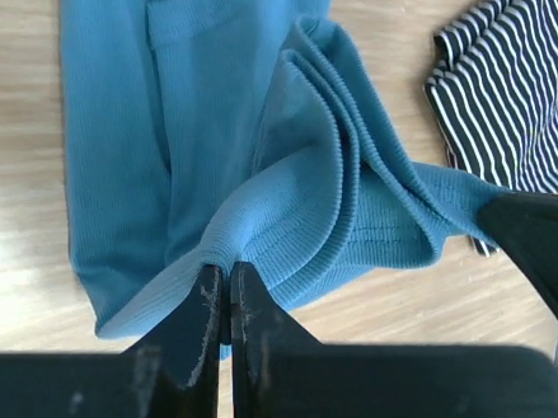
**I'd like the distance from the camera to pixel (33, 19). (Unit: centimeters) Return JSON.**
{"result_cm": 21.4}

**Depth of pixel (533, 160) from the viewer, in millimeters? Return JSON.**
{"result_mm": 436}

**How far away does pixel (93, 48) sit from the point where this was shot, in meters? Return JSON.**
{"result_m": 0.224}

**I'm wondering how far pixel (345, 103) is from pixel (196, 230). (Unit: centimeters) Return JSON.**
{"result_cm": 12.5}

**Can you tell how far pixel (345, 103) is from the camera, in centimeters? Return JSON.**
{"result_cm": 17.2}

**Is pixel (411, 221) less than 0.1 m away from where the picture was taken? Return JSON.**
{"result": false}

